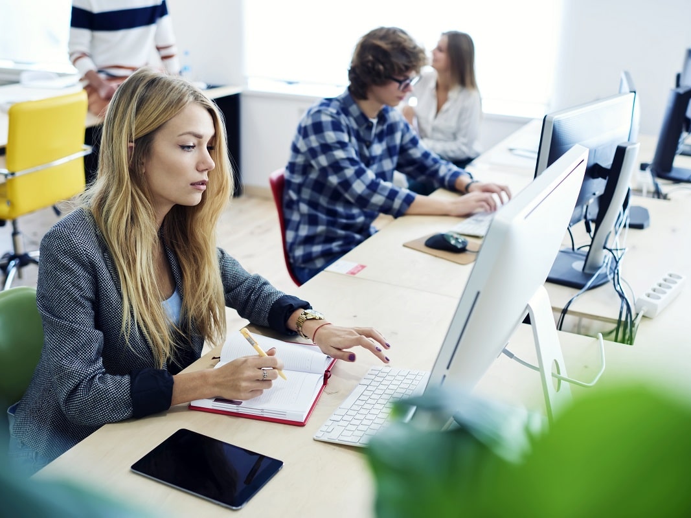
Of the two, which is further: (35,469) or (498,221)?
(35,469)

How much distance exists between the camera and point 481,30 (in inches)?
168

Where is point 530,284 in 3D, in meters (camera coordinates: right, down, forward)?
(0.25, 0.04, 0.97)

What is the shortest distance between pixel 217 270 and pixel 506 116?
323 cm

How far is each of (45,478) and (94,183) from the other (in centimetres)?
125

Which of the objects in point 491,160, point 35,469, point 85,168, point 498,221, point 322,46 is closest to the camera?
point 498,221

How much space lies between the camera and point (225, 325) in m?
1.57

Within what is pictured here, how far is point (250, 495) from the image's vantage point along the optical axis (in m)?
1.01

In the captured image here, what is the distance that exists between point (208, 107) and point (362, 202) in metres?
0.97

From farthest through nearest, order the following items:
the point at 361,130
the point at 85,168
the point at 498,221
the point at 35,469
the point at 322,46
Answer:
the point at 322,46, the point at 85,168, the point at 361,130, the point at 35,469, the point at 498,221

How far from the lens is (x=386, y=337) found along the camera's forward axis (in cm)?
155

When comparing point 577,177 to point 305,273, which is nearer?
point 577,177

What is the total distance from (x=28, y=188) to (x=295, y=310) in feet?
6.67

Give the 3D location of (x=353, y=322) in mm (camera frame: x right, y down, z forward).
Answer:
(19, 146, 1616)

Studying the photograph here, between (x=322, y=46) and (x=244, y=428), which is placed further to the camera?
(x=322, y=46)

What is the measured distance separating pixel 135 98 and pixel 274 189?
109cm

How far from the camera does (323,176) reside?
2.36 meters

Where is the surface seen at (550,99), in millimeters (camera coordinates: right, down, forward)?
(1246, -969, 4299)

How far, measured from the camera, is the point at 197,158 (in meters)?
1.43

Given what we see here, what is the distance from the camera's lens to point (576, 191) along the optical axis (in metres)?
1.10

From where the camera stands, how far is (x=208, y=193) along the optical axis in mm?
1527

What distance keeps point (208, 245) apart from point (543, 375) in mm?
789

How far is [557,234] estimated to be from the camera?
1.04 meters
